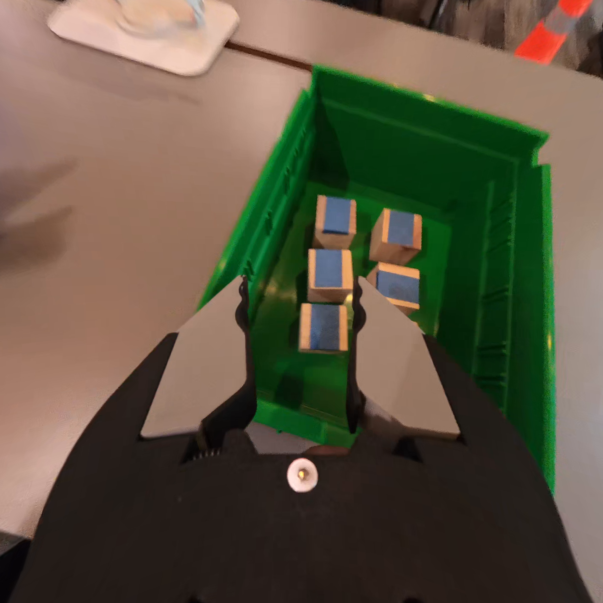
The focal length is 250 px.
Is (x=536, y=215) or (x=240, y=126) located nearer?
(x=536, y=215)

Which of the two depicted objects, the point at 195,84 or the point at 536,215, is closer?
the point at 536,215

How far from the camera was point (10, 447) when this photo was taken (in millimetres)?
205

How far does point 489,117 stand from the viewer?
0.219m

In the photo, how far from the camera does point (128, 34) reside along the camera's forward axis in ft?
1.171

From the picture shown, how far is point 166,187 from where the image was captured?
0.291 m

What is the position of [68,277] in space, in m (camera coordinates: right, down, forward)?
(-0.231, -0.024, 0.251)

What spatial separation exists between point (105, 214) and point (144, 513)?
1.060ft

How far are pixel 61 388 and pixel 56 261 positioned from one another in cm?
12.7

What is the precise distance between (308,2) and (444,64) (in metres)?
0.247

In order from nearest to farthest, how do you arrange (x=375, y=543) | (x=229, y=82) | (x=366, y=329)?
(x=375, y=543)
(x=366, y=329)
(x=229, y=82)

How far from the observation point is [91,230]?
268mm

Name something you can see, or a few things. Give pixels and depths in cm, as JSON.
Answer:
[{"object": "green bin", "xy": [528, 261], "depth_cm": 18.9}]

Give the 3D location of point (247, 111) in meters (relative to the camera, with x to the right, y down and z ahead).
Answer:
(-0.072, -0.253, 0.336)

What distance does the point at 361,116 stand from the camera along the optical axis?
0.247 metres

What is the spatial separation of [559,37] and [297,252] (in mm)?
1759

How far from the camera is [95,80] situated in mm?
331

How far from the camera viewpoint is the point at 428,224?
0.997 ft
